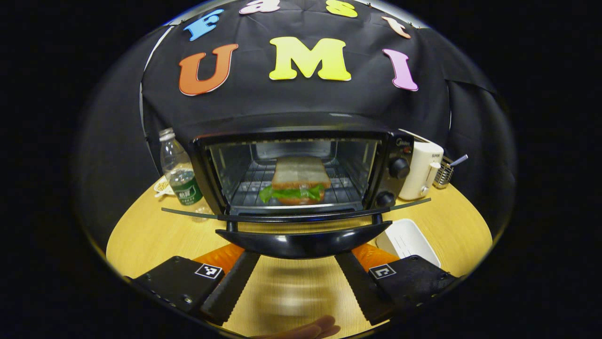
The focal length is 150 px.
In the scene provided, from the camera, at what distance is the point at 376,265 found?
7.4 centimetres

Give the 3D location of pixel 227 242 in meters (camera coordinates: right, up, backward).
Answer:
(-0.128, -0.144, -0.222)

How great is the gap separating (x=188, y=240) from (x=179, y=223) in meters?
0.067

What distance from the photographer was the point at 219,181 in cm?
21.7

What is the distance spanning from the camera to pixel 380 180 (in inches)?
7.65

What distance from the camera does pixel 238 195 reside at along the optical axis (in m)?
0.272

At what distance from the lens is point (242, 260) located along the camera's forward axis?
3.46 inches

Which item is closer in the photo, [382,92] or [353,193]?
[353,193]

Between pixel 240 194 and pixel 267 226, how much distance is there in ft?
0.286

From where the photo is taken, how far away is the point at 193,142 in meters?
0.158

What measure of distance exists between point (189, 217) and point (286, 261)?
0.802 feet

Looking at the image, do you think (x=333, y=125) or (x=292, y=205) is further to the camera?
(x=292, y=205)

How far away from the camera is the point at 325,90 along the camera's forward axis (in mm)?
490

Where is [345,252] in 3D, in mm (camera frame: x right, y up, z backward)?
(37, -71, -98)

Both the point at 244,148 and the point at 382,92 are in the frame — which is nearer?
the point at 244,148

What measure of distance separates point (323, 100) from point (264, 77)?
0.254 meters

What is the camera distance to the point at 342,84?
0.478m

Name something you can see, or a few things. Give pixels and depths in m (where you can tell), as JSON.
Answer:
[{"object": "wooden table", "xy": [155, 235]}, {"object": "water bottle", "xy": [181, 181]}, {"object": "black electric oven", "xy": [397, 165], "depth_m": 0.176}, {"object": "small dish", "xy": [162, 187]}, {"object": "toaster", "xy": [423, 172], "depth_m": 0.240}, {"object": "white tray", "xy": [407, 239]}]
